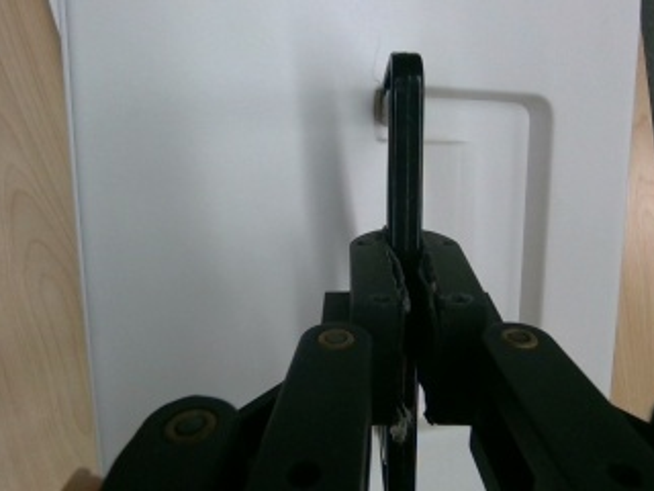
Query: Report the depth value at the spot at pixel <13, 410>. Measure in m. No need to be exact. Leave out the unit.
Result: 0.28
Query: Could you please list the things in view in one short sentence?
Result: In view are a black gripper, a slim black object held in its jaws, a white panel with a recessed area, and a light wood-grain surface.
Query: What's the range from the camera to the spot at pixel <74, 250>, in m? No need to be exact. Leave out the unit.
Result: 0.28
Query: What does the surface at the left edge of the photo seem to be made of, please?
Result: Wood or a wood-look laminate.
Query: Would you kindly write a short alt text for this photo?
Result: A black robotic gripper holds a slim, dark item over a white panel.
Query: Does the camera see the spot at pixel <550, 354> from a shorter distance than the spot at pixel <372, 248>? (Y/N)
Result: Y.
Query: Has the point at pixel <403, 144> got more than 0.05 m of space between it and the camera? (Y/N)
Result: Y.
